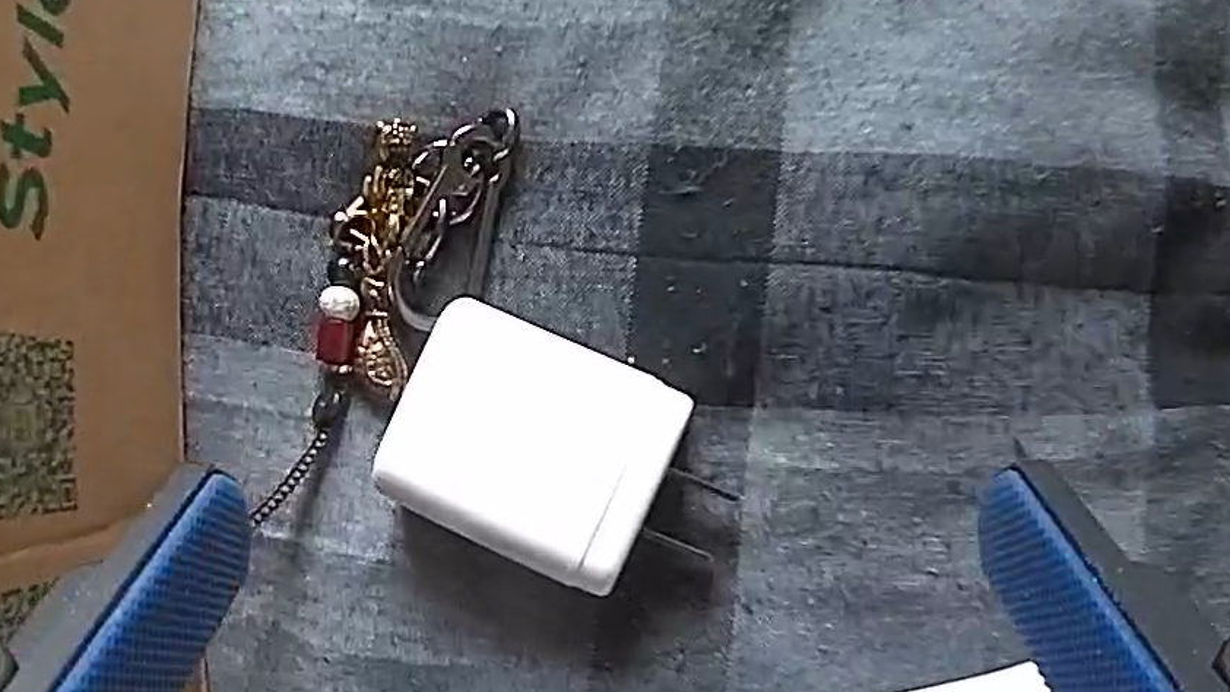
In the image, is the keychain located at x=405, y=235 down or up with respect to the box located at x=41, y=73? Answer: Down
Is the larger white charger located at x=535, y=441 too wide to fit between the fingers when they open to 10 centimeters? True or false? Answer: False
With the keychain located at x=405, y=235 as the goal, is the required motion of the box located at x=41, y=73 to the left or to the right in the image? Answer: Right
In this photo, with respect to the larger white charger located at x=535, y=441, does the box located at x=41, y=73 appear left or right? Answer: Left
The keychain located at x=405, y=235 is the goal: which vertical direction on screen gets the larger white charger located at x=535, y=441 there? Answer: Up
